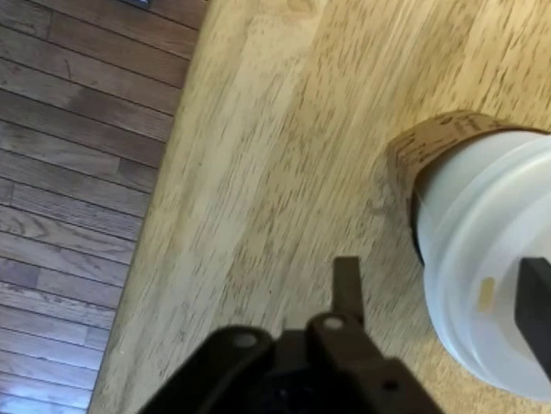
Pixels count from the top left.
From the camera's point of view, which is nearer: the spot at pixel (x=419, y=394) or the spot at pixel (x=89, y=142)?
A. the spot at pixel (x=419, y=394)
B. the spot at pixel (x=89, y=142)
A.
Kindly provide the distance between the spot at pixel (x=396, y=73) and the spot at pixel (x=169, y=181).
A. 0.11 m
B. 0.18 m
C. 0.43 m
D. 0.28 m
A.
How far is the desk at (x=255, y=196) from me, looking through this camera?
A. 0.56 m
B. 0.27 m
B.
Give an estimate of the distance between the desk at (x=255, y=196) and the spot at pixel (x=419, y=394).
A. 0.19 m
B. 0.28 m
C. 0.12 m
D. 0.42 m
A.
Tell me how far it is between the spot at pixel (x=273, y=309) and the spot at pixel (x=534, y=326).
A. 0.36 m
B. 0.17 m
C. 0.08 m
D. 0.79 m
B.
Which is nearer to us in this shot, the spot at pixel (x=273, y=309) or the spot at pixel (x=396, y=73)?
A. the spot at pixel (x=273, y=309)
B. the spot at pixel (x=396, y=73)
B.
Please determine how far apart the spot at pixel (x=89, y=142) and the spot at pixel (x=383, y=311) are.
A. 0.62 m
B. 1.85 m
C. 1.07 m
C.
